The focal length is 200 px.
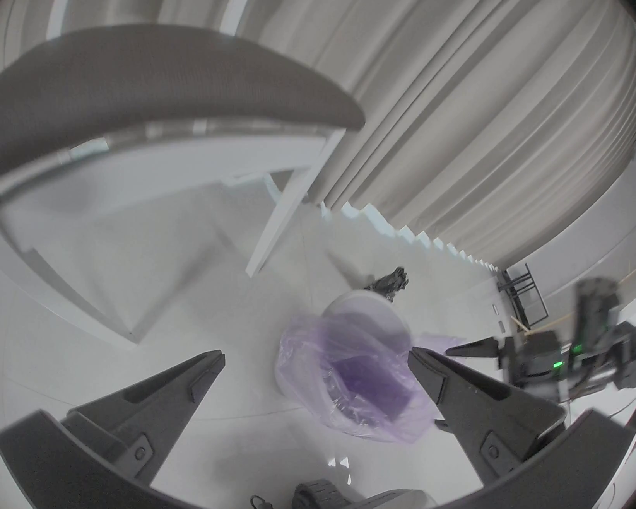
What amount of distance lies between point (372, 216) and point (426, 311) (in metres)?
0.544

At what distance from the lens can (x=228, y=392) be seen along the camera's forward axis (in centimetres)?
34.3

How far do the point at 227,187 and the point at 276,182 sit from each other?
181 millimetres

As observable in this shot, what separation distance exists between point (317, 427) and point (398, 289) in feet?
1.489

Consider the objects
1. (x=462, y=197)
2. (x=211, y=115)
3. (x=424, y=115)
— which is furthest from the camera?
(x=462, y=197)

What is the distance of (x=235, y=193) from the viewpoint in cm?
63.9

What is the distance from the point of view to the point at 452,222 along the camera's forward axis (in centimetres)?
106.2

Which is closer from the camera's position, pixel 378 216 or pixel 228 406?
pixel 228 406

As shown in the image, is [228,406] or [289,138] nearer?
[289,138]

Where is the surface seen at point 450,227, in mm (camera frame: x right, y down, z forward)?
(811, -162, 1086)

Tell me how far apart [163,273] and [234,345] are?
0.785ft

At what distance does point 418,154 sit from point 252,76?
2.872ft

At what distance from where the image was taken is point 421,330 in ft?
2.477

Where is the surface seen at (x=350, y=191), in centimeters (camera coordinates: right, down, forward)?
(12.6, -23.9, 74.0)

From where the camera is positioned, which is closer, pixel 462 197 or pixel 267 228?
pixel 267 228

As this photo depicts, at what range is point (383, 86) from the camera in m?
0.446

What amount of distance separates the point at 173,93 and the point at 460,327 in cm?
131.8

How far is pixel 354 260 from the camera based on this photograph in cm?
76.4

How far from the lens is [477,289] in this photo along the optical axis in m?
1.374

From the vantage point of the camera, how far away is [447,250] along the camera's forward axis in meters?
1.378

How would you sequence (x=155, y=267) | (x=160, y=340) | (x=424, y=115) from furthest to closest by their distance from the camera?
1. (x=424, y=115)
2. (x=155, y=267)
3. (x=160, y=340)

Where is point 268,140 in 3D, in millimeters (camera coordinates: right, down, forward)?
(-44, -104, 163)

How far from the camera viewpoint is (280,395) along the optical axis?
0.393 meters
